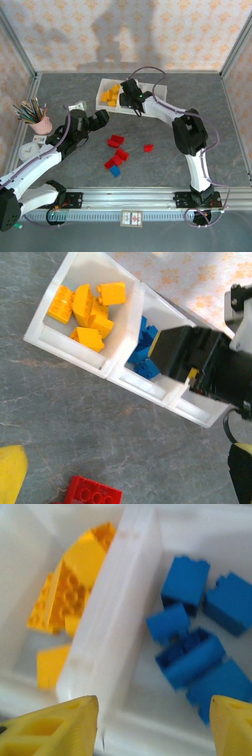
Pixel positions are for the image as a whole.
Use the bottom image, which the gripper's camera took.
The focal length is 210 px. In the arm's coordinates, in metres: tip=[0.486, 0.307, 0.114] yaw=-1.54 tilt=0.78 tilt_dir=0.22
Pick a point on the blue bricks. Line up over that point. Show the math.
Blue bricks: pixel (204, 646)
Going straight down, the gripper lands at: (173, 700)
Error right in the picture ≈ 0.027 m
Error up in the picture ≈ 0.037 m
Picture right, in the arm's axes = (cos(yaw), sin(yaw)) = (cos(-1.54), sin(-1.54)) = (0.031, -1.000)
Picture up, in the arm's axes = (-sin(yaw), cos(yaw)) = (1.000, 0.031)
Move = error right × picture right + error up × picture up = 0.027 × (0.031, -1.000) + 0.037 × (1.000, 0.031) = (0.038, -0.026) m
Goal = tip + move = (0.486, 0.307) + (0.038, -0.026) = (0.524, 0.281) m
Length of the move = √(0.038² + (-0.026)²) = 0.046 m
Already lined up (within 0.02 m)? 0.046 ≥ 0.02, so no
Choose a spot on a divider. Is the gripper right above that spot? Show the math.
Divider: pixel (125, 582)
Going straight down, the gripper lands at: (173, 700)
Error right in the picture ≈ -0.020 m
Error up in the picture ≈ 0.070 m
Picture right, in the arm's axes = (cos(yaw), sin(yaw)) = (cos(-1.54), sin(-1.54)) = (0.031, -1.000)
Picture up, in the arm's axes = (-sin(yaw), cos(yaw)) = (1.000, 0.031)
Move = error right × picture right + error up × picture up = -0.020 × (0.031, -1.000) + 0.070 × (1.000, 0.031) = (0.069, 0.022) m
Goal = tip + move = (0.486, 0.307) + (0.069, 0.022) = (0.555, 0.329) m
Length of the move = √(0.069² + 0.022²) = 0.072 m
Lined up (within 0.02 m)? 0.072 ≥ 0.02, so no
